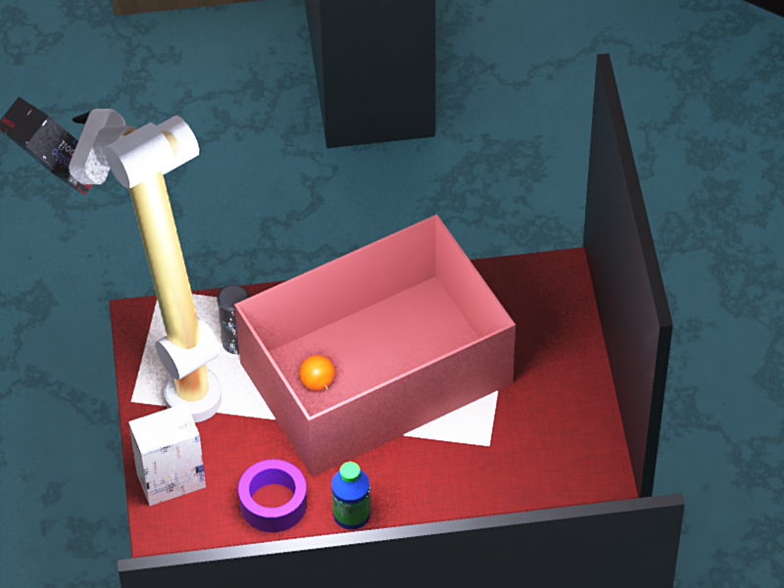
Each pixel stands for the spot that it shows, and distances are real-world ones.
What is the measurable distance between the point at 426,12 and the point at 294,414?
143.0 centimetres

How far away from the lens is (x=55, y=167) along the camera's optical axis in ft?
14.75

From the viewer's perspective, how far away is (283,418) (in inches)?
179.00

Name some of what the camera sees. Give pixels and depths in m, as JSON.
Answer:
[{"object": "bottle", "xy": [351, 497], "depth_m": 4.399}]

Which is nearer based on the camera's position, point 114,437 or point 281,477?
point 281,477

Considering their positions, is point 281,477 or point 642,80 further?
point 642,80

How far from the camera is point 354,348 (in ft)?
15.36

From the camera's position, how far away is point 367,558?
418.1 cm

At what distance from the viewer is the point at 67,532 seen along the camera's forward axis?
17.738 feet

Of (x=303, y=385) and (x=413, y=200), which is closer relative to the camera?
(x=303, y=385)

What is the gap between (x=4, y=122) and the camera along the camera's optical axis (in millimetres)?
4499

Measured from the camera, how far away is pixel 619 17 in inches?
243.22

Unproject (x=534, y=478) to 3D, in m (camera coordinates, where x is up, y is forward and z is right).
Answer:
(-0.302, 4.528, 0.233)

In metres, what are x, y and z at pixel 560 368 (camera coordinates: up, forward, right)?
(-0.126, 4.655, 0.282)

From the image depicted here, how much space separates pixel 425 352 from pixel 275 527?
16.80 inches

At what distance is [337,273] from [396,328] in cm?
16.5

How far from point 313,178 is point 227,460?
1461 millimetres

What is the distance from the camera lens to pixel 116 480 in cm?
547.6
